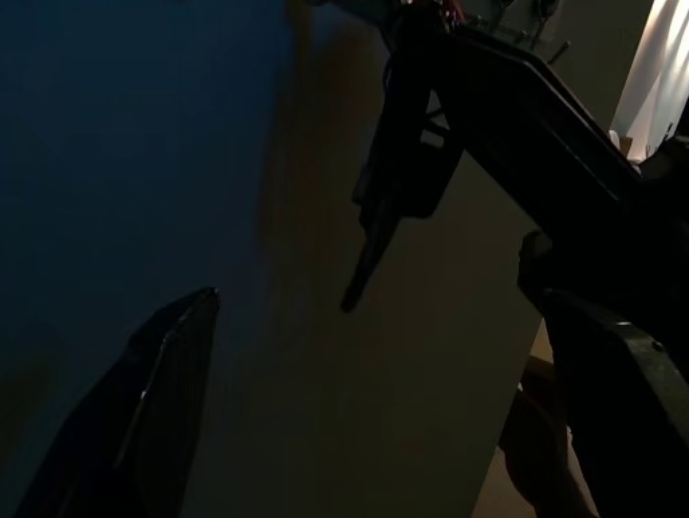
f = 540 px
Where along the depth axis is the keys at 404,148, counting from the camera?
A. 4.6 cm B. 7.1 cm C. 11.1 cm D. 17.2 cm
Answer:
D. 17.2 cm
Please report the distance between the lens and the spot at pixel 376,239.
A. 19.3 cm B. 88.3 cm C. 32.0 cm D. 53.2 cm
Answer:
A. 19.3 cm
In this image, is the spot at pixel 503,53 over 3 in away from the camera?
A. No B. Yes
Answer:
B. Yes
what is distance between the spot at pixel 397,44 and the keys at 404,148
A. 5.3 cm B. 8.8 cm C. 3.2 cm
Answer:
C. 3.2 cm
